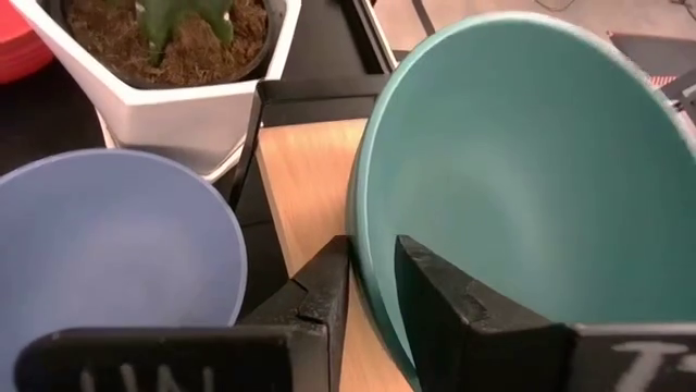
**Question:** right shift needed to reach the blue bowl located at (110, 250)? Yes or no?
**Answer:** No

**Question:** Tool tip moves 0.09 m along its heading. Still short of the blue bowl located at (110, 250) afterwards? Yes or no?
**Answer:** Yes

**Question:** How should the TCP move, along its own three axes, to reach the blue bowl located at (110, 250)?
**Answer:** Left: 0.173 m / down: 0.063 m / forward: 0.116 m

